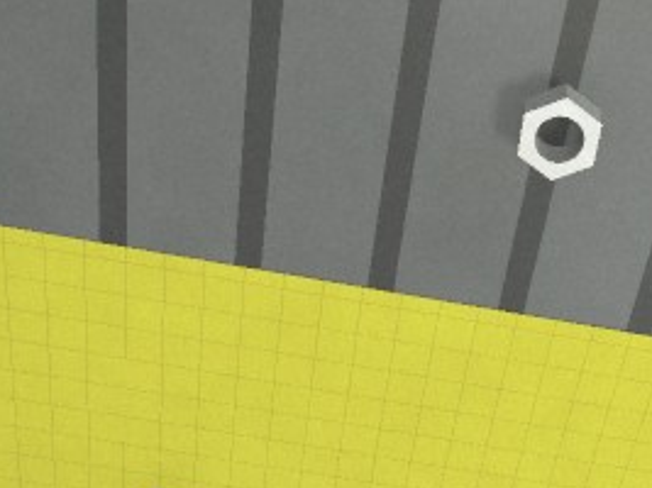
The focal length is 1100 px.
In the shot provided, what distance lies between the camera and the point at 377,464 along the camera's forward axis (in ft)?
4.776

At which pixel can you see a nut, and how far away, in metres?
(567, 154), 0.278 metres

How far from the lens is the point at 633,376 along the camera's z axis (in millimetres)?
1330

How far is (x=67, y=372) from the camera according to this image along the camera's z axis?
4.758 ft

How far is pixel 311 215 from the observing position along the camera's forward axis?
12.02 inches

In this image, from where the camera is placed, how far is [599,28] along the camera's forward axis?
268mm

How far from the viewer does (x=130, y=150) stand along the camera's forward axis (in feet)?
0.997
